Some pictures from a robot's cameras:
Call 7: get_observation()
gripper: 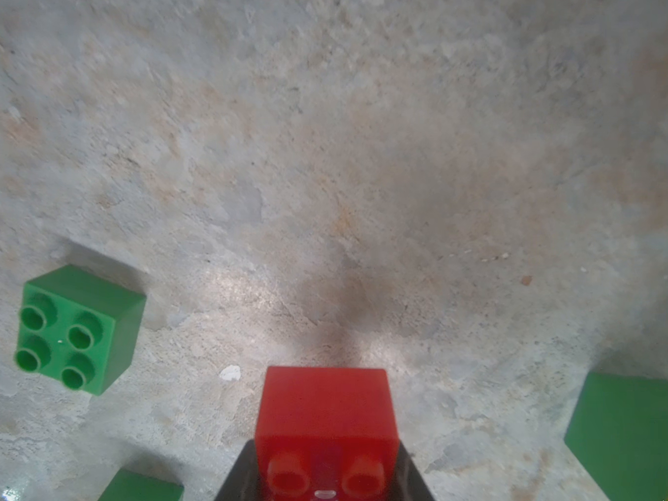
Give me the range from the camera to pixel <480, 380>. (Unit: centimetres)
13.4 centimetres
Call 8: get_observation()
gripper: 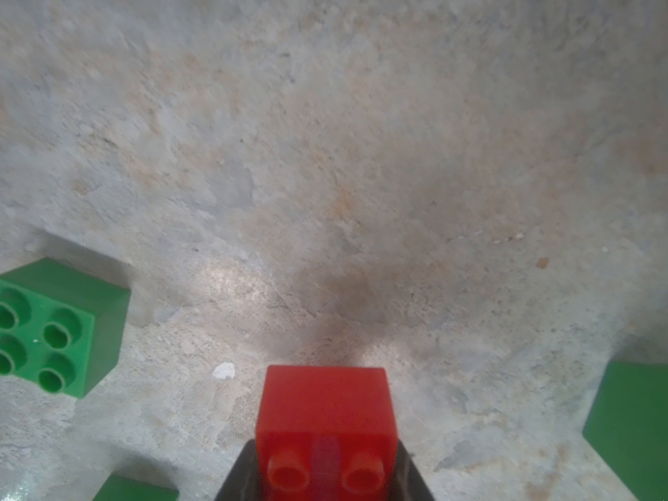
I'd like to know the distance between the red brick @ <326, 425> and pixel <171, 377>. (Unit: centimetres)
8.2 centimetres
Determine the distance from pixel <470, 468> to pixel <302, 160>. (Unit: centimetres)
13.3 centimetres
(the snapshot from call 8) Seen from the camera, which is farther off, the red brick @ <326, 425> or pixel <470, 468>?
Pixel <470, 468>
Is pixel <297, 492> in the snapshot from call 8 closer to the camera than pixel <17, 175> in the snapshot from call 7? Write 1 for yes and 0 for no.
1
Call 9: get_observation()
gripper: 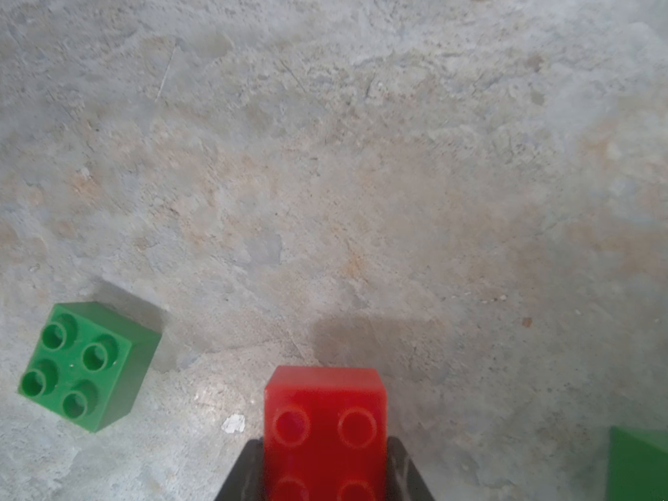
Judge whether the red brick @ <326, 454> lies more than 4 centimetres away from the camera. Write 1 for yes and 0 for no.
1
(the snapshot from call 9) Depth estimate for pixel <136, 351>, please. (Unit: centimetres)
11.6 centimetres
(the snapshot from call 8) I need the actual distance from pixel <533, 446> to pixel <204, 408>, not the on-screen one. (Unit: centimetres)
13.3 centimetres
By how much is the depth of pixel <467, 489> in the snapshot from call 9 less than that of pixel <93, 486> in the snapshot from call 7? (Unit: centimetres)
3.3 centimetres
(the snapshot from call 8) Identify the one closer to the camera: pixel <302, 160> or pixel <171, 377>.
Pixel <302, 160>
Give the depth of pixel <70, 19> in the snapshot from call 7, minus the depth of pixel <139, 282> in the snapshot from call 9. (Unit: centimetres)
-2.7 centimetres
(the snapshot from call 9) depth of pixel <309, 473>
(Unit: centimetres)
8.2 centimetres
